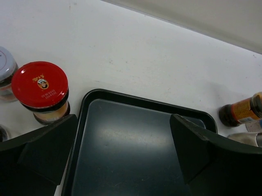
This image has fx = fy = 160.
How much further along its pointing direction must the tool tip go to reach the level of the red-lidded jar seen at 39,84? 2.4 inches.
How far must I translate sideways so my jaws align with the red-lidded jar seen at 39,84? Left: 4.2 inches.
